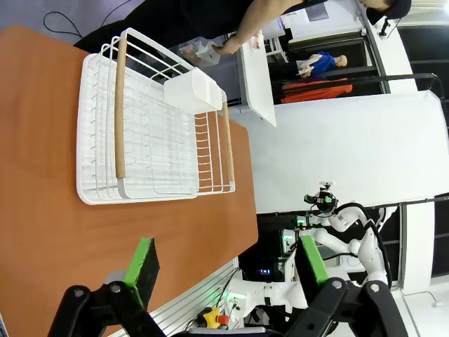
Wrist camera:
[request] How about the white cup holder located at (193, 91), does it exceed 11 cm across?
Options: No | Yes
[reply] Yes
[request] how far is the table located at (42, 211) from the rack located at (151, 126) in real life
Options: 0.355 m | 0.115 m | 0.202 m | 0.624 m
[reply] 0.355 m
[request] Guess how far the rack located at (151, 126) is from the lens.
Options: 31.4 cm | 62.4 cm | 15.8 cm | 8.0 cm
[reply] 62.4 cm
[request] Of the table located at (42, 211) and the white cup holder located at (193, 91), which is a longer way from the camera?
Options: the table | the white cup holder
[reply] the white cup holder
